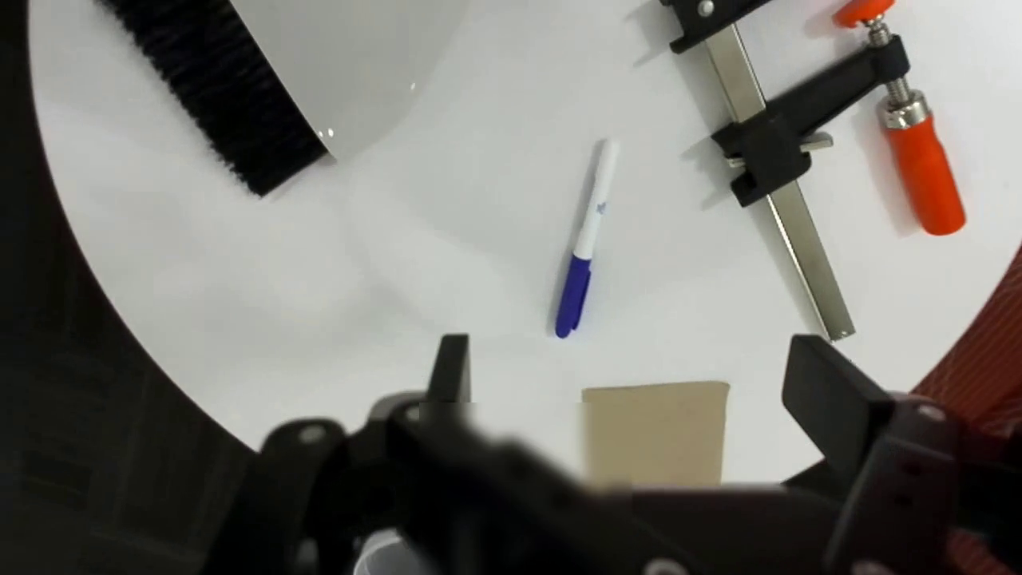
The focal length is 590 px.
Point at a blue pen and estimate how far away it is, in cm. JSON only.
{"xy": [576, 284], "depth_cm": 38.2}
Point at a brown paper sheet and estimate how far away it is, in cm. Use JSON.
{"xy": [655, 424], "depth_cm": 45.3}
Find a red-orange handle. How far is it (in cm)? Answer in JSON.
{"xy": [920, 154], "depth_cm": 33.8}
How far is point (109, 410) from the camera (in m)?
1.443
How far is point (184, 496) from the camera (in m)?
1.612
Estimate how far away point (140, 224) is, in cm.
36.7
